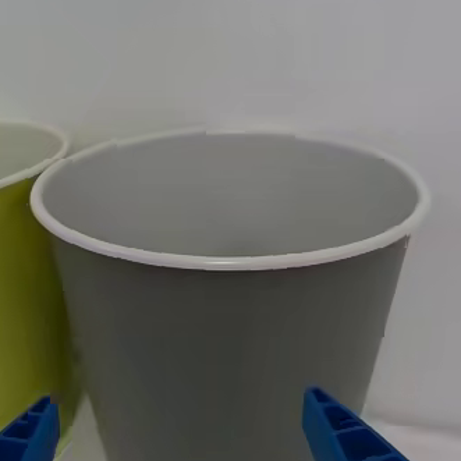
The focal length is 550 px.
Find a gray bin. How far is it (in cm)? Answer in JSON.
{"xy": [233, 387], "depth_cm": 24.8}
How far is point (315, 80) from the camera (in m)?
0.354
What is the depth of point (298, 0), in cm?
33.6
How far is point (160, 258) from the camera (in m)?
0.209
